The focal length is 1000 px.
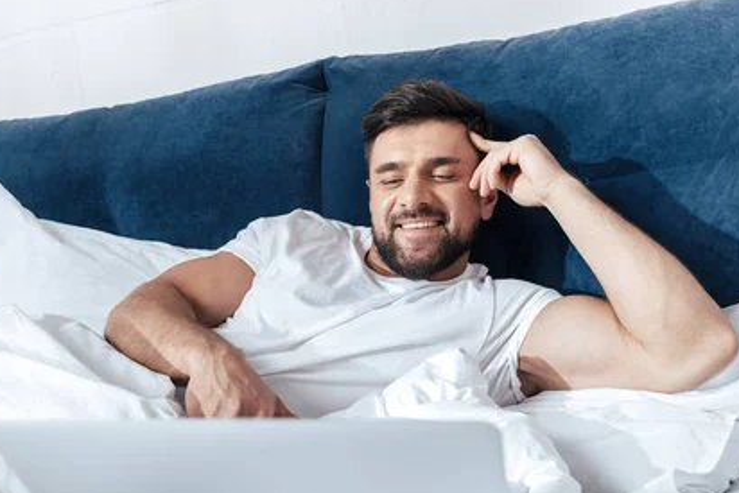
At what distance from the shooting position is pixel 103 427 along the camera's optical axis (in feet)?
2.39

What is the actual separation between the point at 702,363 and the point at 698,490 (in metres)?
0.21

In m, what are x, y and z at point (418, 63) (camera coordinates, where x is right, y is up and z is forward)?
(0.09, 0.33, 1.82)

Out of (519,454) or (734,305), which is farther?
(734,305)

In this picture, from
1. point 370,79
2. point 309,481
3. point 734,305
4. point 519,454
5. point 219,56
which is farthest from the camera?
point 219,56

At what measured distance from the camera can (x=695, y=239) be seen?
5.11 feet

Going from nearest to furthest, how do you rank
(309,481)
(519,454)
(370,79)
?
(309,481) → (519,454) → (370,79)

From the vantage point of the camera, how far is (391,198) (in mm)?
1708

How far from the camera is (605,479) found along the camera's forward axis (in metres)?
1.25

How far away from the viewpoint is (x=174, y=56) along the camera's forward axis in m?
2.38

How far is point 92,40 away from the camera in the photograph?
246 cm

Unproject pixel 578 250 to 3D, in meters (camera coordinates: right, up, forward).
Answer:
(0.32, -0.01, 1.55)

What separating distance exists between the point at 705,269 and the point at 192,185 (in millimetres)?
955

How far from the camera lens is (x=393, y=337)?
1.61m

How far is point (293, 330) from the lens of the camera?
5.41 feet

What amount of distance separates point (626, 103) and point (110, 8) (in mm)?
1356

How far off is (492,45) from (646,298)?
596mm

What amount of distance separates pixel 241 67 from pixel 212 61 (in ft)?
0.26

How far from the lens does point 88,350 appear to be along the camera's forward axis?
149cm

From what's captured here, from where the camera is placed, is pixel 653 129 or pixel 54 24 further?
pixel 54 24

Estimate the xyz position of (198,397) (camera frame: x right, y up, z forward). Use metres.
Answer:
(-0.25, -0.22, 1.47)

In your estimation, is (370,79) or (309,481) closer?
(309,481)

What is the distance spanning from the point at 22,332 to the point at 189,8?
3.66 ft
